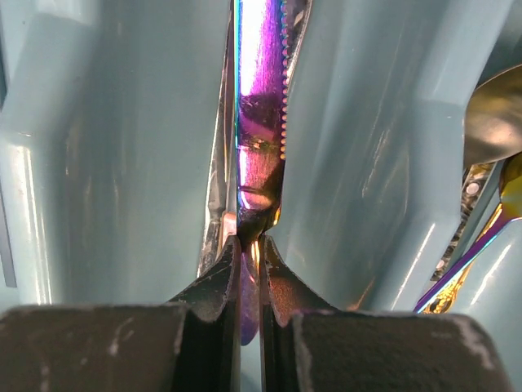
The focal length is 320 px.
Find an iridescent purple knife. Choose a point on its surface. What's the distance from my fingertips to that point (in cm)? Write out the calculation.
Where the fingertips would meet: at (252, 242), depth: about 14.9 cm
Iridescent purple knife: at (259, 20), depth: about 10.8 cm
Forward = object depth - fingertip depth = 10.8 - 14.9 = -4.1 cm
Right of the fingertips: about 0.3 cm
Down from the fingertips: about -8.1 cm
Total distance = sqrt(forward^2 + right^2 + down^2) = sqrt((-4.1)^2 + 0.3^2 + (-8.1)^2) = 9.1 cm
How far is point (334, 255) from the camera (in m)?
0.16
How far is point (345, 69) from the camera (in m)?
0.14
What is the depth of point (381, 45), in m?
0.12
